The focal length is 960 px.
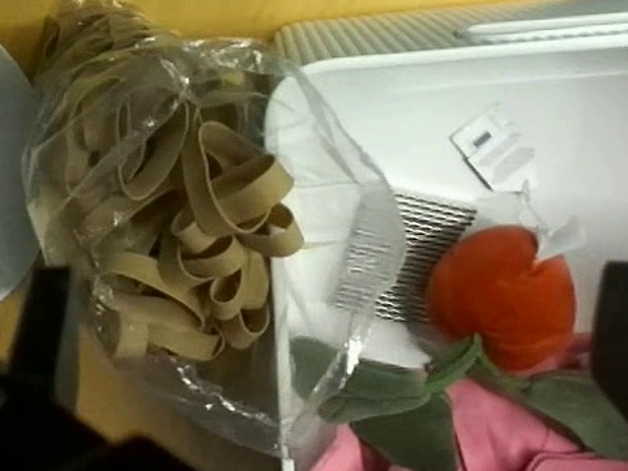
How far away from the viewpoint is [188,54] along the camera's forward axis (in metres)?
0.410

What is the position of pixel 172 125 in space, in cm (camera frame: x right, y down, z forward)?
(-5.8, -4.5, 38.7)

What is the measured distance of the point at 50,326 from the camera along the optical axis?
0.423 feet

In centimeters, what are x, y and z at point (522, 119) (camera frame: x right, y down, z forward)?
(11.5, -6.6, 55.8)

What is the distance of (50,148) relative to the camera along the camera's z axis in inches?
15.49

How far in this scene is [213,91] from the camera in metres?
0.388

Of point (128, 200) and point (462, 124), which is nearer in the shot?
point (128, 200)

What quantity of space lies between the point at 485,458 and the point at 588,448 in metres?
0.056

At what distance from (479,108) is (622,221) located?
0.110 m

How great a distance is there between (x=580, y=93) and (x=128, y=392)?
326 mm

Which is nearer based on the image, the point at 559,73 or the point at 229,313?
the point at 229,313

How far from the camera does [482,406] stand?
1.851ft

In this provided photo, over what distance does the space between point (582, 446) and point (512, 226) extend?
137 millimetres

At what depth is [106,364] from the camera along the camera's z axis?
0.602m

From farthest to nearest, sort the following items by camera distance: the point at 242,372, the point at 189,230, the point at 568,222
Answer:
the point at 568,222 → the point at 242,372 → the point at 189,230

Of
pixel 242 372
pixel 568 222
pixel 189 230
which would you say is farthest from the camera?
pixel 568 222

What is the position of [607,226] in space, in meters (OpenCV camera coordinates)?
(0.166, -0.006, 0.585)

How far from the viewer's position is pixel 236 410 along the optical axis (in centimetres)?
43.3

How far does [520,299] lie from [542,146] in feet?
0.322

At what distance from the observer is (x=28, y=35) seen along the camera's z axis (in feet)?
1.750

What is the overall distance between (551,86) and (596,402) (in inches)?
6.86

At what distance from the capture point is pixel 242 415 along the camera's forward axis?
43.2cm

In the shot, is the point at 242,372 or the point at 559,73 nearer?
the point at 242,372
